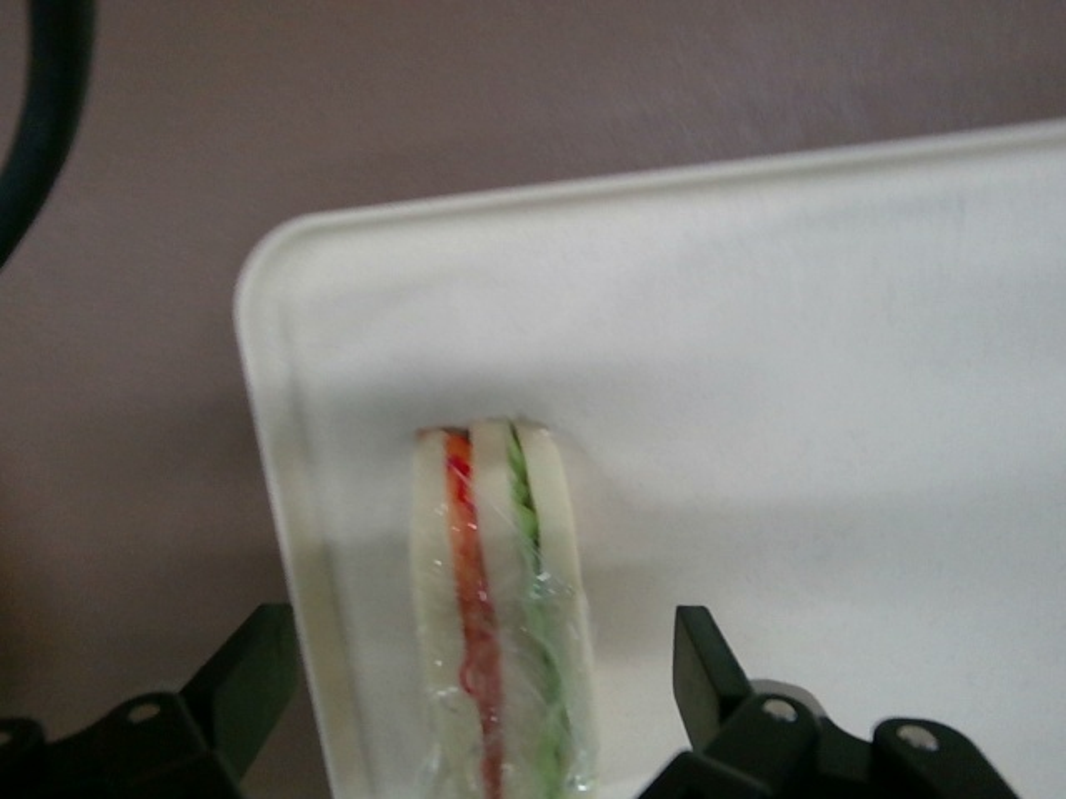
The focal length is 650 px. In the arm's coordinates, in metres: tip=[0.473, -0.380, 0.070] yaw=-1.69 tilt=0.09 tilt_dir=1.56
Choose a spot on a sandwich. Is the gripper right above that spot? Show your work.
Sandwich: at (500, 616)
Going straight down, the gripper lands at: (503, 573)
Error right in the image ≈ -0.001 m
Error up in the image ≈ -0.012 m
Image right, in the arm's axes = (cos(yaw), sin(yaw)) = (cos(-1.69), sin(-1.69)) = (-0.119, -0.993)
Image up, in the arm's axes = (-sin(yaw), cos(yaw)) = (0.993, -0.119)
Move = error right · image right + error up · image up = -0.001 · (-0.119, -0.993) + (-0.012) · (0.993, -0.119) = (-0.012, 0.002) m
Target = tip + move = (0.473, -0.380) + (-0.012, 0.002) = (0.461, -0.378) m
Length of the move = √((-0.012)² + 0.002²) = 0.012 m
Lined up (within 0.02 m)? 0.012 < 0.02, so yes
